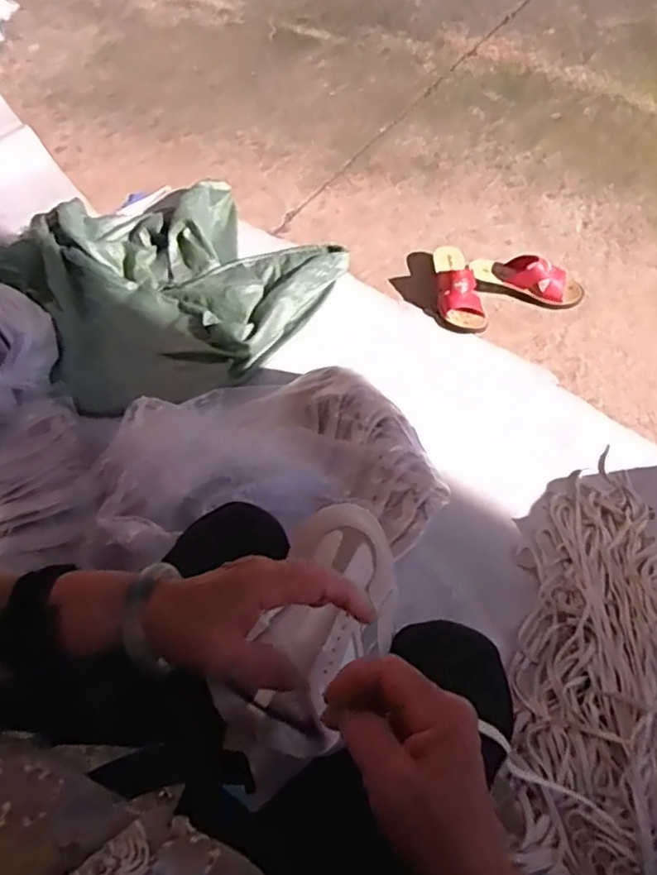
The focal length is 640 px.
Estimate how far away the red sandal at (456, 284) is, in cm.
130.2
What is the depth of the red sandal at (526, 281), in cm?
131.9
